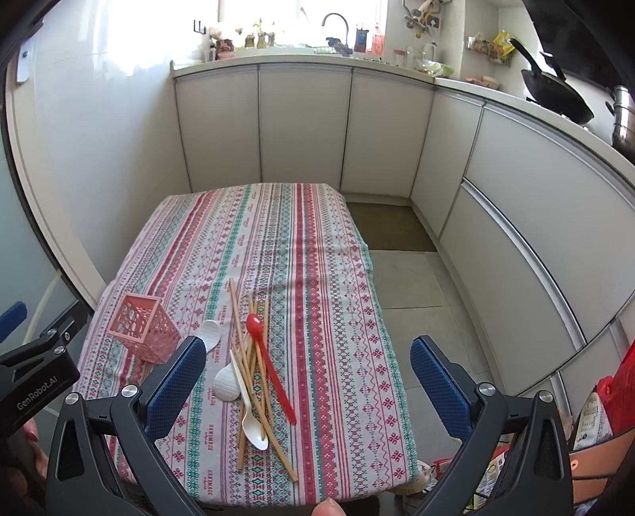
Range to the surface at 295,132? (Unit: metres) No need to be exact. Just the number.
0.99
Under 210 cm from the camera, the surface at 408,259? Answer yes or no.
Yes.
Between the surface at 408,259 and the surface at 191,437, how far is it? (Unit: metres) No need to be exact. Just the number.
1.01
